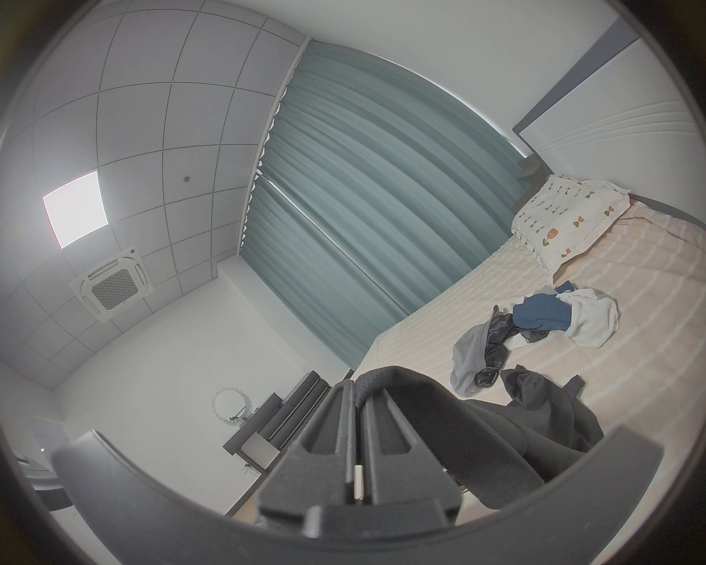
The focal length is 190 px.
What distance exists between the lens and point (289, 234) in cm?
232.0

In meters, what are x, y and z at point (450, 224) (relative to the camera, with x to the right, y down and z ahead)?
(0.794, -0.473, 1.401)

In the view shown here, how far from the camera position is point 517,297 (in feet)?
1.965

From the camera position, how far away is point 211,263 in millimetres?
2683

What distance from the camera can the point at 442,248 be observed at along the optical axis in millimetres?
1516

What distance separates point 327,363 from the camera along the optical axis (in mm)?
2924

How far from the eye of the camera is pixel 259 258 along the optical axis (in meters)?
2.903

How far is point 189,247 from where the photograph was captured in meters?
2.079

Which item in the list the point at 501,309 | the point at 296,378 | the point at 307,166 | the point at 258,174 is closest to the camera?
the point at 501,309

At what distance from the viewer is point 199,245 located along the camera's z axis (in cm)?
221.7

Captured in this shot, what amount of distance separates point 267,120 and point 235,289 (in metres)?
2.494

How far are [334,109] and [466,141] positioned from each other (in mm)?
1182

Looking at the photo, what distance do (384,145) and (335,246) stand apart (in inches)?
43.79

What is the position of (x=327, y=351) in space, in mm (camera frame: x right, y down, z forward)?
(-415, 1133, 3020)

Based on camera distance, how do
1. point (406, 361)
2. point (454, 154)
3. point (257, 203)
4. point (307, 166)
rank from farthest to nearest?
point (257, 203) > point (307, 166) > point (454, 154) > point (406, 361)

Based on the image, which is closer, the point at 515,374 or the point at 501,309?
the point at 515,374

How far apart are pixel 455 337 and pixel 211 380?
10.052 feet

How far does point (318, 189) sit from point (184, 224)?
1.698 metres

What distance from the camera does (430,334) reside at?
1036 mm

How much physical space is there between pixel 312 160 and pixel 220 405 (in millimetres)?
3270

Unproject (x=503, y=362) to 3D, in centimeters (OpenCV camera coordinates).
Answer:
(45.9, 23.9, 45.5)

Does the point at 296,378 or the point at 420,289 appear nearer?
the point at 420,289
